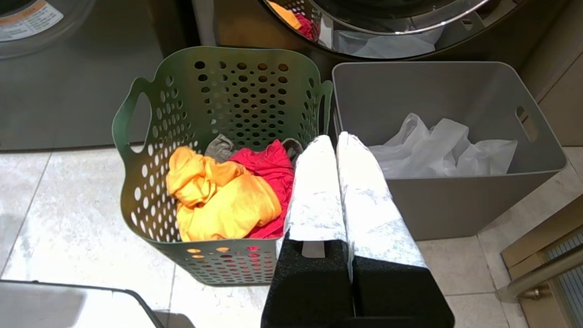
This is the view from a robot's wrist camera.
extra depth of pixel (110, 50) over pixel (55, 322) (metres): 0.208
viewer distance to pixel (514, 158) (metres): 0.658
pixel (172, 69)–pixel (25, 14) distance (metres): 0.256
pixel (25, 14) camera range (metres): 0.617
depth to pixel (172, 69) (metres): 0.642
